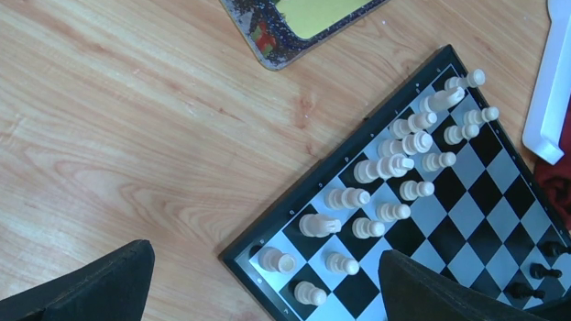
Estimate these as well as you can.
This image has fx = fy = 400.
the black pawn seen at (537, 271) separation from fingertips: 34 centimeters
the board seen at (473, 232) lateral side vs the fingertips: right
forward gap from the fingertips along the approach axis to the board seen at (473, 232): 13 centimeters
